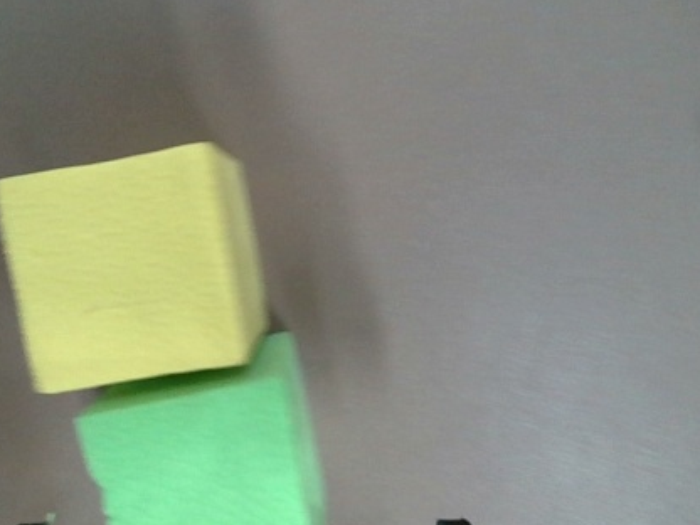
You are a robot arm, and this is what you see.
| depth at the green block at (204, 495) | 173 millimetres |
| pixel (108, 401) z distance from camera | 178 millimetres |
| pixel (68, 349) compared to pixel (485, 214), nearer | pixel (68, 349) |
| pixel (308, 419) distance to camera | 232 millimetres |
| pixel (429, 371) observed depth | 233 millimetres |
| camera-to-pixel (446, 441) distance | 234 millimetres |
